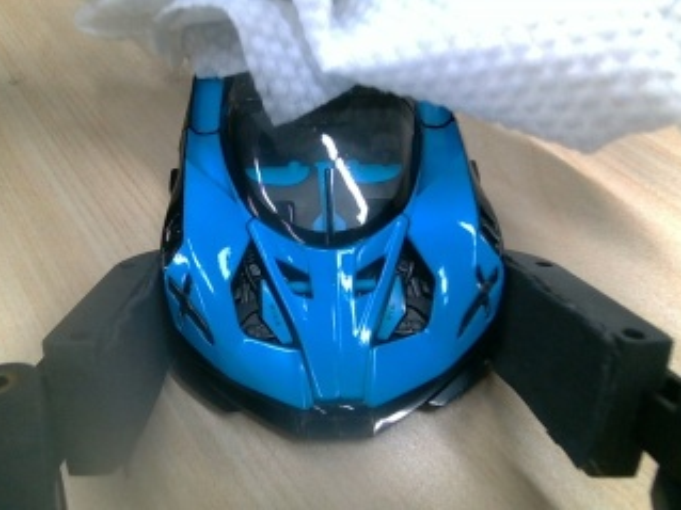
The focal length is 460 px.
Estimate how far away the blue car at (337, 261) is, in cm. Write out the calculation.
Real span ≈ 6.0 cm
Opposite edges: (163, 243), (503, 280)
Span in pixels = √((503 − 163)² + (280 − 243)²) = 342 px
Depth = focal length × real span / span in pixels = 460 × 6.0 / 342 = 8.1 cm
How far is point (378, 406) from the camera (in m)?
0.074
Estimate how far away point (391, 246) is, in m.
0.080
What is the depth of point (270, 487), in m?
0.090
